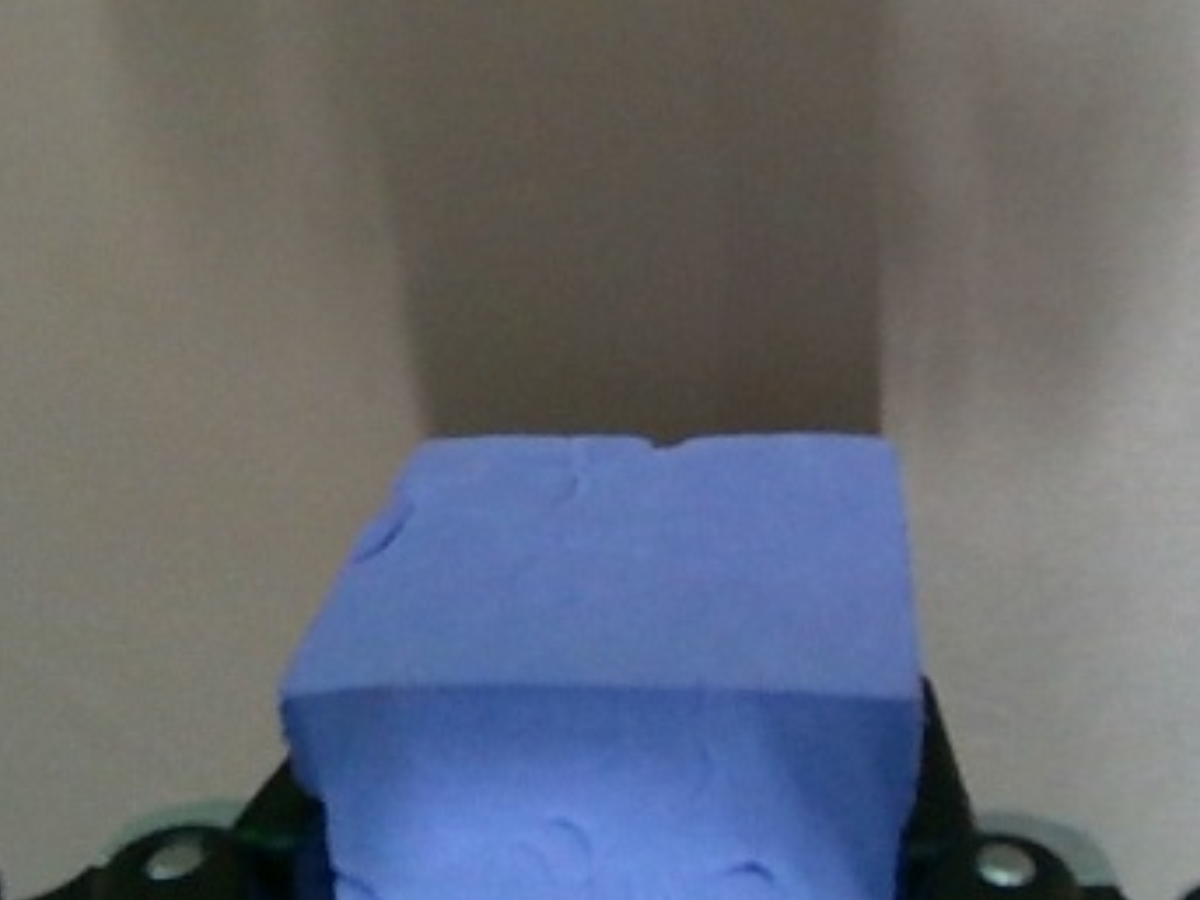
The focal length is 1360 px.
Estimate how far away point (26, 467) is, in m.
0.23
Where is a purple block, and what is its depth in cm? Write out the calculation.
Location: (600, 709)
Edge pixels: (299, 765), (914, 765)
Size in pixels = 914 - 299 = 615 px
Real size ≈ 5.6 cm
Distance = focal length × real size / size in pixels = 1360 × 5.6 / 615 = 12.4 cm
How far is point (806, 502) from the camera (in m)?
0.14
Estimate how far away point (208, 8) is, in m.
0.19
